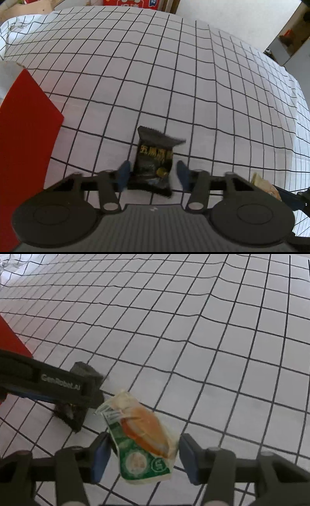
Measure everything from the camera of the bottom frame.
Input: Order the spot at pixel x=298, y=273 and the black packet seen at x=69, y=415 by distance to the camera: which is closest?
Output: The black packet seen at x=69, y=415.
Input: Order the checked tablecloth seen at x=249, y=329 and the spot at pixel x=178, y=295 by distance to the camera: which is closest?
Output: The checked tablecloth seen at x=249, y=329.
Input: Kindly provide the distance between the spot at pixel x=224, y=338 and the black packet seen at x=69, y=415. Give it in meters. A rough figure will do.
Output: Approx. 0.20 meters.
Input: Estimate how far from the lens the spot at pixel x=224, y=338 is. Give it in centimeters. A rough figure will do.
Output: Approx. 28 centimeters.
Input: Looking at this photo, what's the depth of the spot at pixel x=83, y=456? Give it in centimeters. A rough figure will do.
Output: Approx. 9 centimeters.
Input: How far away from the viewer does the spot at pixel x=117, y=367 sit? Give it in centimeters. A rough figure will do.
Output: Approx. 29 centimeters.
